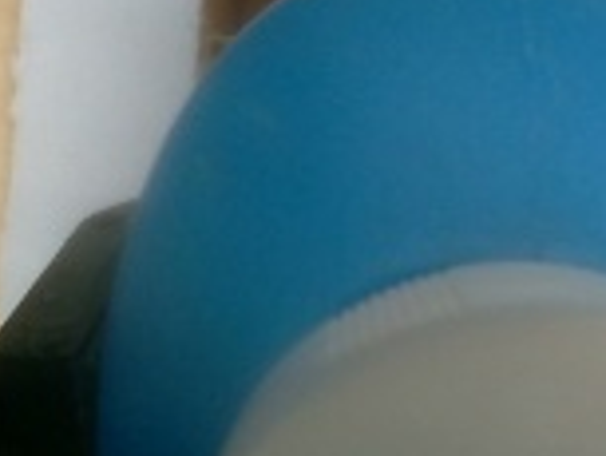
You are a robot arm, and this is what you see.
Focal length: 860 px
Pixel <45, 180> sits 0.511 meters from the camera.
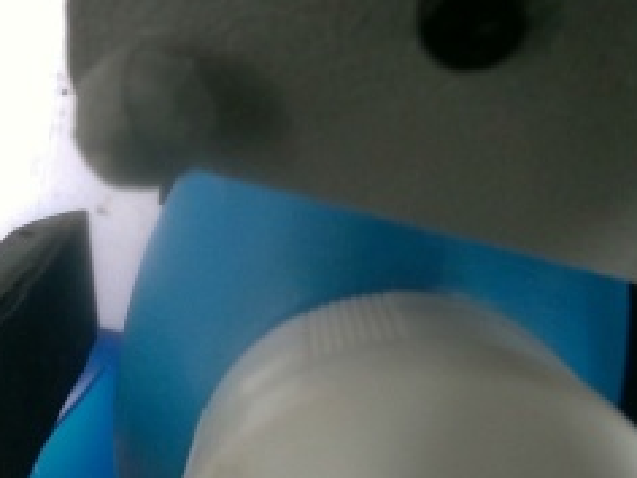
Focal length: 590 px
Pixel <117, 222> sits 0.362 meters from the camera.
